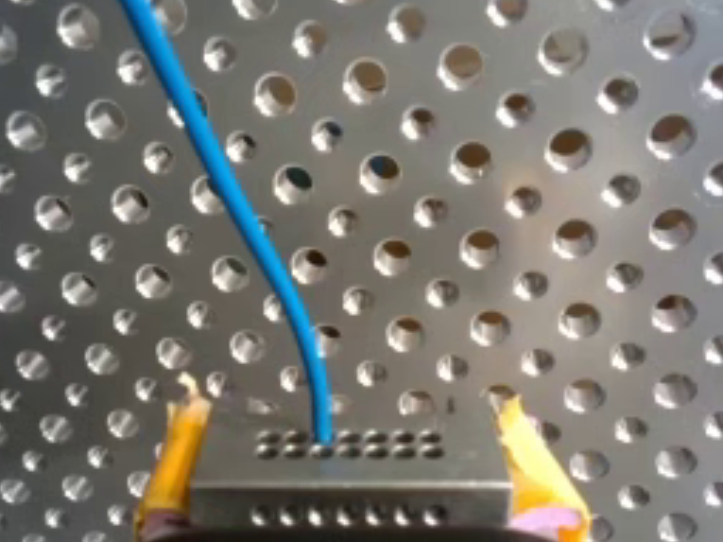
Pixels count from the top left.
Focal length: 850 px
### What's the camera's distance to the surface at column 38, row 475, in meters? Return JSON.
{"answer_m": 0.238}

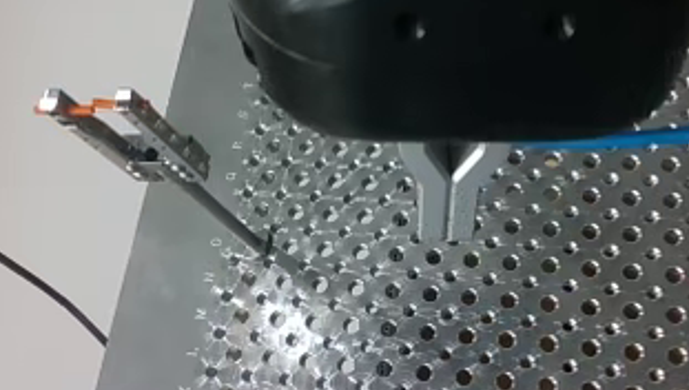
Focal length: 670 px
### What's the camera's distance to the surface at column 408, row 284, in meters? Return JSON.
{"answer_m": 0.352}

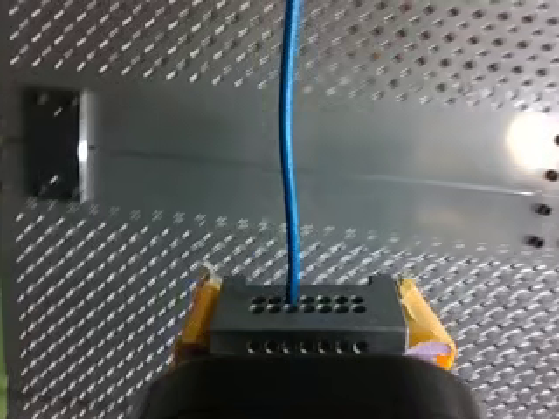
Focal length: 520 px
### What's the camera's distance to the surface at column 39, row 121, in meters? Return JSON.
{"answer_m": 0.480}

